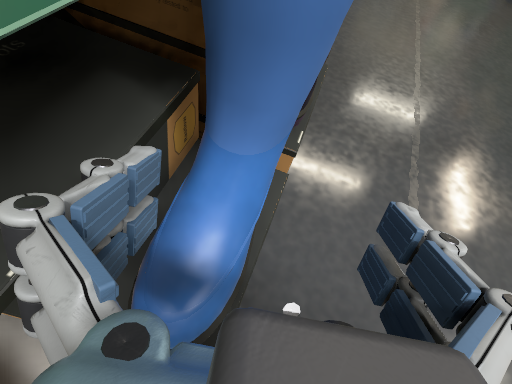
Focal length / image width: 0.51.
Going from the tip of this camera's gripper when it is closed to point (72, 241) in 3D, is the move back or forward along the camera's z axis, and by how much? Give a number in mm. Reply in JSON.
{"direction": "back", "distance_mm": 82}

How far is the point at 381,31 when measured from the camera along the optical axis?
2.56m

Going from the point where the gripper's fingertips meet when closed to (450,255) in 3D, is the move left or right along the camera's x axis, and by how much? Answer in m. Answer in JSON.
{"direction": "right", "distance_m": 0.067}

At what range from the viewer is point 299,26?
0.15 meters

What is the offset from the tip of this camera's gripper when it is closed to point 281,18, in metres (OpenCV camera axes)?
(0.007, -0.105, -0.005)

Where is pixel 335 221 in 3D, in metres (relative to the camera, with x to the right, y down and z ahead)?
(0.382, 0.142, 1.299)

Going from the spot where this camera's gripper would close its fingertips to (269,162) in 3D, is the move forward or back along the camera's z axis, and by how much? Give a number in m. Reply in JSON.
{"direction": "forward", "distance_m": 0.109}

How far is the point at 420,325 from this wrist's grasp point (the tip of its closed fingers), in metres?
0.08

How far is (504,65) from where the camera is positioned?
2.60 metres

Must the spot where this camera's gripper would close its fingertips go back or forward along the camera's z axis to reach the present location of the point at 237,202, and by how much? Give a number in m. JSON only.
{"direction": "forward", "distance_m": 0.107}

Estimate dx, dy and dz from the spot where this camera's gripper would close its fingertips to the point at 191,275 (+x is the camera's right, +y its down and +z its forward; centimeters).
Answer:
(-6.4, 6.2, 9.1)

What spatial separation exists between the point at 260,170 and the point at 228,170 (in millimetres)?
31

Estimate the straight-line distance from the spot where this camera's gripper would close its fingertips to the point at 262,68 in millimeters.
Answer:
94

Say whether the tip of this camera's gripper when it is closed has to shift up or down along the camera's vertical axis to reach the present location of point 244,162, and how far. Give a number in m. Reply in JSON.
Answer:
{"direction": "up", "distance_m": 0.038}

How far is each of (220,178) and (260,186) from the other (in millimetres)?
42

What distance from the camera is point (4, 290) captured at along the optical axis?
17.8 cm

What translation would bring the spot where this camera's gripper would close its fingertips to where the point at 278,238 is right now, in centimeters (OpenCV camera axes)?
(9.3, 19.4, 105.0)

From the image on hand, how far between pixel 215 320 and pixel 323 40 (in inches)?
10.01

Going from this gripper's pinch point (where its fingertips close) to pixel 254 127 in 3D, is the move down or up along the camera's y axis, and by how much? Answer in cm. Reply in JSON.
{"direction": "up", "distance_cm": 6.4}

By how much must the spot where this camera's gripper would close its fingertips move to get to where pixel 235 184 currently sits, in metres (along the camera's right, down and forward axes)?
(-0.025, -0.019, 0.100)
